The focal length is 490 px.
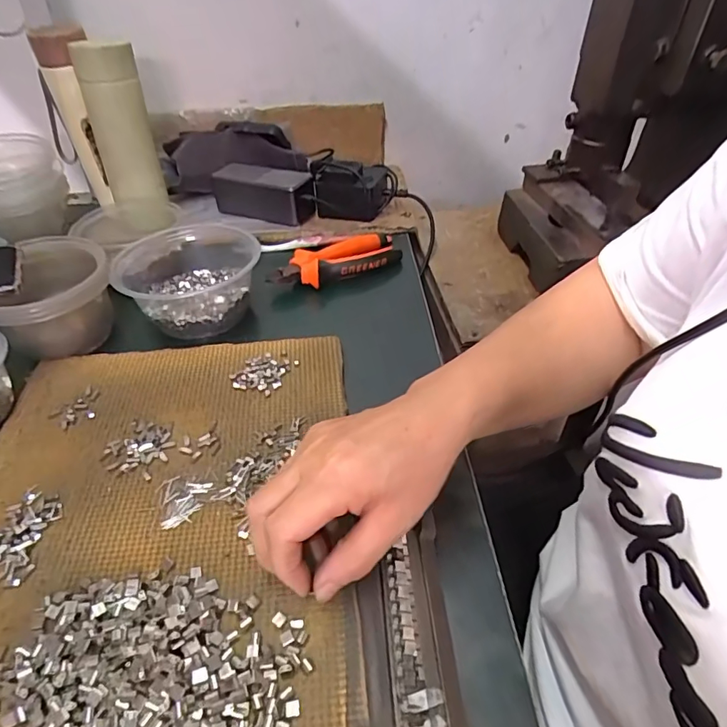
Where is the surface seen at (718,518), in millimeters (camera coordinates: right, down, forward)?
(139, 61, 193)

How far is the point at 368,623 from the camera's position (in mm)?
254

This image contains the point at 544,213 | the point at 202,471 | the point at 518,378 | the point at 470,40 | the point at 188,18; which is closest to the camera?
the point at 518,378

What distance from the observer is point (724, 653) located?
178 mm

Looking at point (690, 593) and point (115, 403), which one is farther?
point (115, 403)

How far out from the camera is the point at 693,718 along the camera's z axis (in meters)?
0.185

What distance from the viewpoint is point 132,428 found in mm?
368

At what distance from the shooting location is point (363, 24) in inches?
29.22

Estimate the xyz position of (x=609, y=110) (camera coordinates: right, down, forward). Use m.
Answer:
(0.215, -0.221, 0.453)

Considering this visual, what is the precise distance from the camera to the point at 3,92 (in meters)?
0.691

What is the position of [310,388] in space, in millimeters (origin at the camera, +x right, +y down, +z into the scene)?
(-43, 21, 395)

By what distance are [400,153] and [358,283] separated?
0.323 meters

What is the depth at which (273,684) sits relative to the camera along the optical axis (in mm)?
231

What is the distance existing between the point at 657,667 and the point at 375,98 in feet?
2.936

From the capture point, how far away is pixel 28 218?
1.835 feet

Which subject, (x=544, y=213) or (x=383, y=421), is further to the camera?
(x=544, y=213)

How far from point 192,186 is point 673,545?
0.675m

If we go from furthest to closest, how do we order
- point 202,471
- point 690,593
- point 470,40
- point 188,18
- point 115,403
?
point 470,40 > point 188,18 > point 115,403 > point 202,471 > point 690,593

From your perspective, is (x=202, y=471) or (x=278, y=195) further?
(x=278, y=195)

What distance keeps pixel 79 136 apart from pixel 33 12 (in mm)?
140

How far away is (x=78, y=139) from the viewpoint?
59.8 cm

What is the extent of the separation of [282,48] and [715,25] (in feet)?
1.620

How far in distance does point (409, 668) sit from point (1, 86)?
86.5 centimetres
